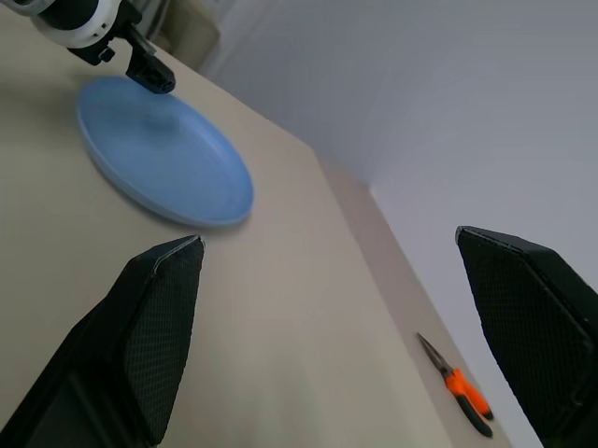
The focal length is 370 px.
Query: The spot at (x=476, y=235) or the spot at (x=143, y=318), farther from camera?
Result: It would be the spot at (x=476, y=235).
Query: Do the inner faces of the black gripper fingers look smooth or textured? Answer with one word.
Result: Textured
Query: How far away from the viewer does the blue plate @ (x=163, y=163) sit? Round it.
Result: The blue plate @ (x=163, y=163) sits about 14 inches away.
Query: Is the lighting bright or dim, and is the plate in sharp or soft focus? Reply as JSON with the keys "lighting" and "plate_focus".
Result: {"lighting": "dim", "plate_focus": "soft"}
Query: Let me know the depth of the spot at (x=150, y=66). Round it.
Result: Somewhere near 14 inches.
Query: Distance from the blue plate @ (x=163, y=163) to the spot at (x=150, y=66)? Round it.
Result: Approximately 4 inches.
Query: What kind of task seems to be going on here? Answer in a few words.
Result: Tabletop robot manipulation
